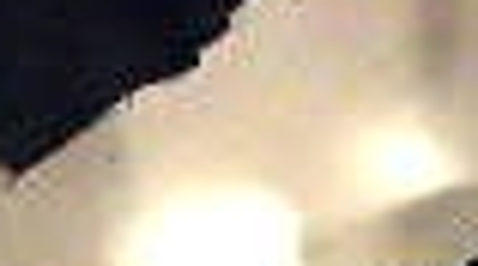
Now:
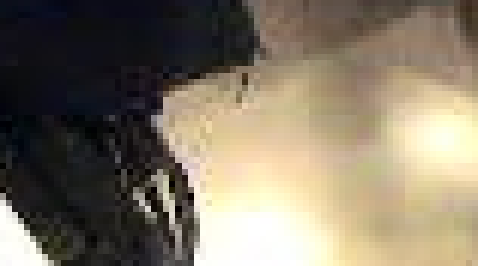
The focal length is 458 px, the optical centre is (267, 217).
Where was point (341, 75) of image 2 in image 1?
out of view
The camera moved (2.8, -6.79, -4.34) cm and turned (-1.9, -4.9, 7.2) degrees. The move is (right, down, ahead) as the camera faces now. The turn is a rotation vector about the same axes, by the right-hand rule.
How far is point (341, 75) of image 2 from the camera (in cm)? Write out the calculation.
Match in image 1: out of view, so can't triangulate
Depth by eye: about 20.8 cm
